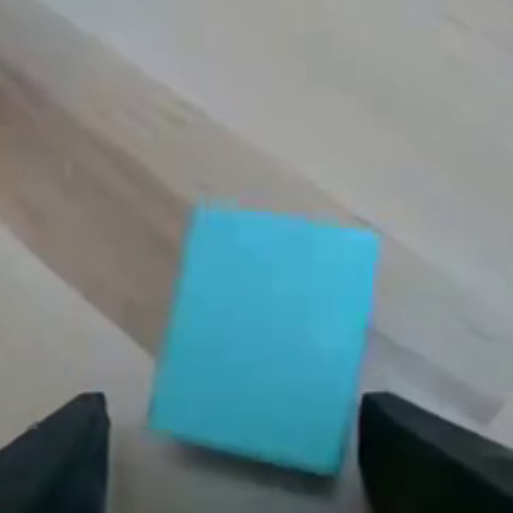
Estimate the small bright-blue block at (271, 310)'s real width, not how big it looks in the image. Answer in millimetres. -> 28 millimetres
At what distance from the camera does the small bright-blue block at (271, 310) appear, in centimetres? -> 10.0 centimetres
